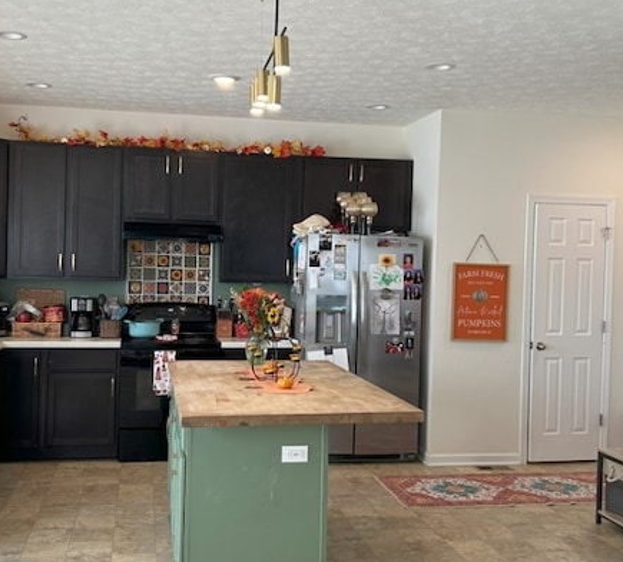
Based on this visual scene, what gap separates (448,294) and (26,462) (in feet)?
11.3

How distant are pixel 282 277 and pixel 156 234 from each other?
3.57ft

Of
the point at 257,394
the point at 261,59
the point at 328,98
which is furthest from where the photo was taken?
the point at 328,98

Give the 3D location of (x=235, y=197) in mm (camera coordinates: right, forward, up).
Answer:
(-615, 5738, 677)

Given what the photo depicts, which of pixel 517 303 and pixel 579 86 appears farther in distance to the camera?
pixel 517 303

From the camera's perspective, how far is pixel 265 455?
2.99 meters

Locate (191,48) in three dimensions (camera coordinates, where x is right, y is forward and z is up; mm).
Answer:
(-682, 4008, 1318)

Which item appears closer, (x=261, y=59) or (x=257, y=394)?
(x=257, y=394)

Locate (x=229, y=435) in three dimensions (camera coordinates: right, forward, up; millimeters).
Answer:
(-340, 2950, -640)

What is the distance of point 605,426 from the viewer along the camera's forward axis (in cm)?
592

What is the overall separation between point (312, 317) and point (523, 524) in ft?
6.75

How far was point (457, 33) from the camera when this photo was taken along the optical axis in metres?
3.77

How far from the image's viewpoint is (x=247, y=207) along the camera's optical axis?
5.77m

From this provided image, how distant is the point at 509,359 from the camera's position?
18.6 feet

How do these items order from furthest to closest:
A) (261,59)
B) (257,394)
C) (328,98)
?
(328,98) → (261,59) → (257,394)

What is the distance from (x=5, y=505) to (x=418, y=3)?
3.66 metres

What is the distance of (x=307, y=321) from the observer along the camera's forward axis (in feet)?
18.0

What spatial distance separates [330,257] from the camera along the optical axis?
5.47 m

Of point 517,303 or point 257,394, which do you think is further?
point 517,303

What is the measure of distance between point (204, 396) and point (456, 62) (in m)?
2.54

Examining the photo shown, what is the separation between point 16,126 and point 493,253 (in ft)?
12.8

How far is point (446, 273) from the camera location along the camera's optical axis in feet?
18.3

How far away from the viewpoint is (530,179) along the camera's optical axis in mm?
5701
